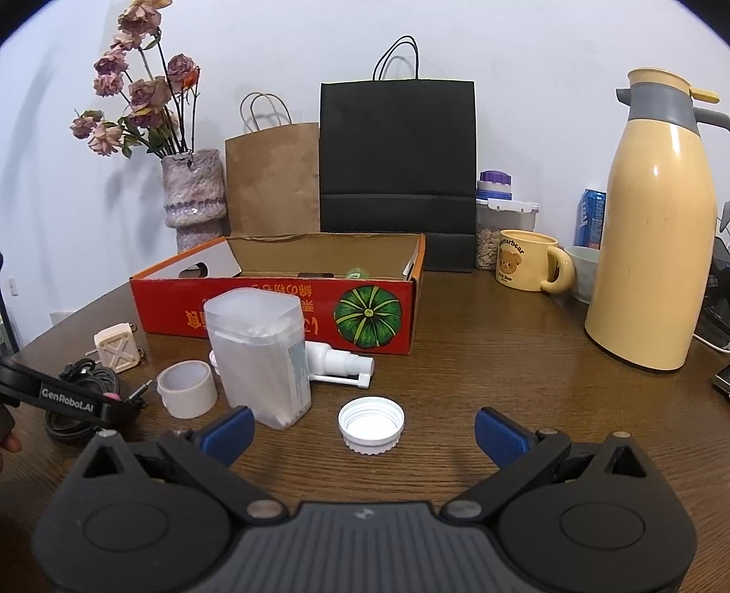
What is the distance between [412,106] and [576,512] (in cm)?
56.0

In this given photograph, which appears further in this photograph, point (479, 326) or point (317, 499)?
point (479, 326)

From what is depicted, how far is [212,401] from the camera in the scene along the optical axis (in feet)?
0.777

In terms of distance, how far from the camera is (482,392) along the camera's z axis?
0.831 ft

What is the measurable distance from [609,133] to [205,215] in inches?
33.34

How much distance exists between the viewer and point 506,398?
0.799 ft

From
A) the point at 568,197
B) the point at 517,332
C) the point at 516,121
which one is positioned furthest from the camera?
the point at 568,197

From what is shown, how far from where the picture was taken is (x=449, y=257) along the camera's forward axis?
54.2cm

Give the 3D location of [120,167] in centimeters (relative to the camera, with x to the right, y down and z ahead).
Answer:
(-65.4, -43.1, 64.3)

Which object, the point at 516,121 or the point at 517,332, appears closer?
the point at 517,332

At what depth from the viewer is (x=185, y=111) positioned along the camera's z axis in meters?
0.572

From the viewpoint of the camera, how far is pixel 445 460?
0.631 feet

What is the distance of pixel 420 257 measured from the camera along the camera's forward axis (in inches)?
13.56

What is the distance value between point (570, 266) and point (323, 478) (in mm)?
414

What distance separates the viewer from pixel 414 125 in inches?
18.22

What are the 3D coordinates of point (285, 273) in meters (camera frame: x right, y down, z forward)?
(-0.133, -0.092, 0.537)

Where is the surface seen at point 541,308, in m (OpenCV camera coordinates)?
(0.229, -0.028, 0.404)

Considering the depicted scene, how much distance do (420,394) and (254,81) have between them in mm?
691

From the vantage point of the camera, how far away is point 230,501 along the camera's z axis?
57 millimetres

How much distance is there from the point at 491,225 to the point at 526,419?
0.395m

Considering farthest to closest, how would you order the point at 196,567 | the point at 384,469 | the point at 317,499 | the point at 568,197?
the point at 568,197
the point at 384,469
the point at 317,499
the point at 196,567

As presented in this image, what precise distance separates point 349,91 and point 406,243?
279 mm
